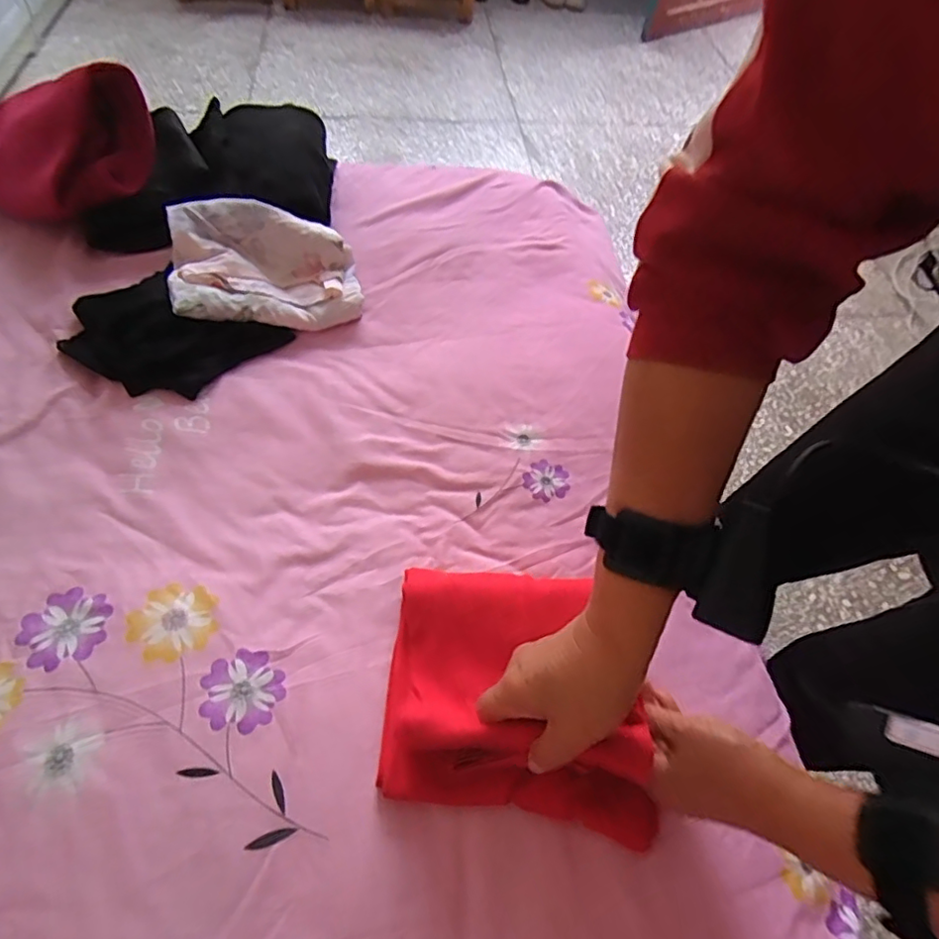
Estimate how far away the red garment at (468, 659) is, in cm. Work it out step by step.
Endpoints: (381, 744), (654, 744)
Physical size ≈ 20.3 cm
Size in the image = 654 - 381 = 273 px
Focal length ≈ 570 px
Distance = focal length * physical size / size in the image = 570 * 20.3 / 273 = 42.4 cm
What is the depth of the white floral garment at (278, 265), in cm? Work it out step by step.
Endpoints: (171, 260), (360, 283)
Physical size ≈ 23.5 cm
Size in the image = sqrt((360 - 171)^2 + (283 - 260)^2) = 190 px
Distance = focal length * physical size / size in the image = 570 * 23.5 / 190 = 70.5 cm
